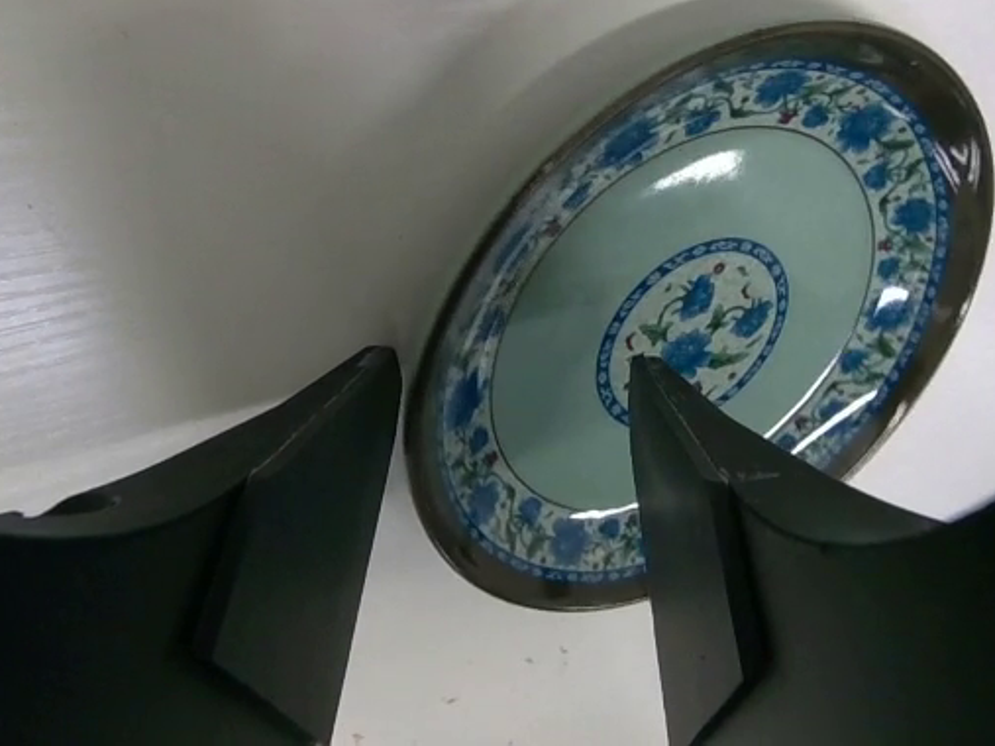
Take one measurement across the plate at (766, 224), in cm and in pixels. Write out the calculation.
Physical span ~ 14.6 cm
Edges: (412, 478), (984, 134)
Span in the image = sqrt((984 - 412)**2 + (478 - 134)**2) = 667 px
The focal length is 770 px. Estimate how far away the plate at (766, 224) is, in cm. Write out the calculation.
Depth = focal length * physical span / span in the image = 770 * 14.6 / 667 = 16.9 cm
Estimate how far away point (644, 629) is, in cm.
24.6
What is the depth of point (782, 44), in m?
0.14
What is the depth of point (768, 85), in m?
0.15
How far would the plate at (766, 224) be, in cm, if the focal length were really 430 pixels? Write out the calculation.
Depth = focal length * physical span / span in the image = 430 * 14.6 / 667 = 9.4 cm
